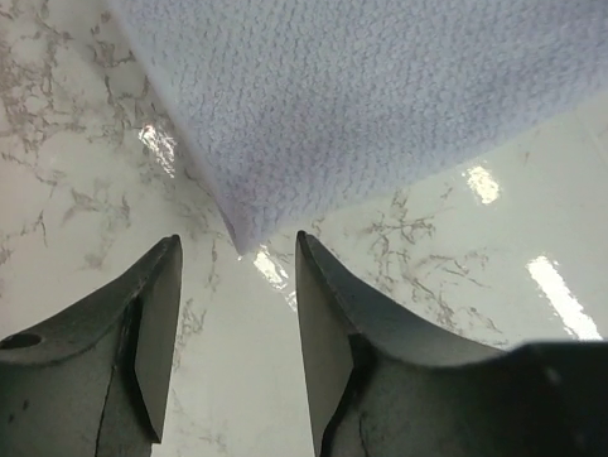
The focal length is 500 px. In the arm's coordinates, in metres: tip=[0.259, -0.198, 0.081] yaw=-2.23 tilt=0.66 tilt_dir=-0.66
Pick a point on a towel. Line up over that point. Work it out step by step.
Towel: pixel (339, 38)
Where the gripper would land: (237, 214)
Error right in the image ≈ 0.039 m
Error up in the image ≈ 0.064 m
Image right, in the arm's axes = (cos(yaw), sin(yaw)) = (cos(-2.23), sin(-2.23)) = (-0.612, -0.790)
Image up, in the arm's axes = (-sin(yaw), cos(yaw)) = (0.790, -0.612)
Move = error right × image right + error up × image up = 0.039 × (-0.612, -0.790) + 0.064 × (0.790, -0.612) = (0.027, -0.070) m
Goal = tip + move = (0.259, -0.198) + (0.027, -0.070) = (0.286, -0.268) m
Length of the move = √(0.027² + (-0.070)²) = 0.075 m
Lined up before moving (within 0.02 m)? 0.075 ≥ 0.02, so no
